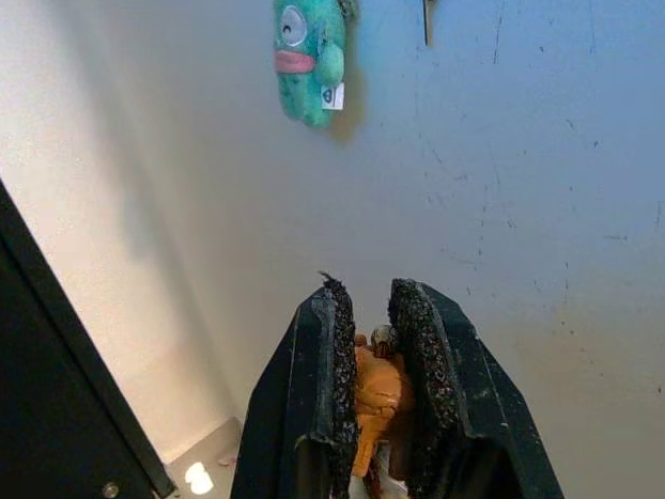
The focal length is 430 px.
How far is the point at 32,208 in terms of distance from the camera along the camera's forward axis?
0.732 meters

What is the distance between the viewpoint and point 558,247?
22.6 cm

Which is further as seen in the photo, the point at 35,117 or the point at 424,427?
the point at 35,117

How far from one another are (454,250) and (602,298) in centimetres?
8.8

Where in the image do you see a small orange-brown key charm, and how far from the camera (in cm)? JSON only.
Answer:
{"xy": [376, 389], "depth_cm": 8.3}

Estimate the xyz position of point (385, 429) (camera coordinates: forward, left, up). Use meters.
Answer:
(0.083, -0.010, -0.034)

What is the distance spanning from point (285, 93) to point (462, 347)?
26.6 centimetres

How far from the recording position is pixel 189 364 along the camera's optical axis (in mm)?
993

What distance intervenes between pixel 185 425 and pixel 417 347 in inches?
42.76

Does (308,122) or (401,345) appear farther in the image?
(308,122)

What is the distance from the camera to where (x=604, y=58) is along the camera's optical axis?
0.174 metres

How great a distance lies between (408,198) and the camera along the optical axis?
0.293m

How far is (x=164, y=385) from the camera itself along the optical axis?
3.162 feet

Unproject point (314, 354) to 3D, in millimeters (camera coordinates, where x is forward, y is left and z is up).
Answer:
(80, 3, -19)

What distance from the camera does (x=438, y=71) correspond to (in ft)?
0.768

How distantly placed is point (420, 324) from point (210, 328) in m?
0.873

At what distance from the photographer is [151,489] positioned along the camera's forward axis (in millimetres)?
999

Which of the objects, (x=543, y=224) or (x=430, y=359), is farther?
(x=543, y=224)
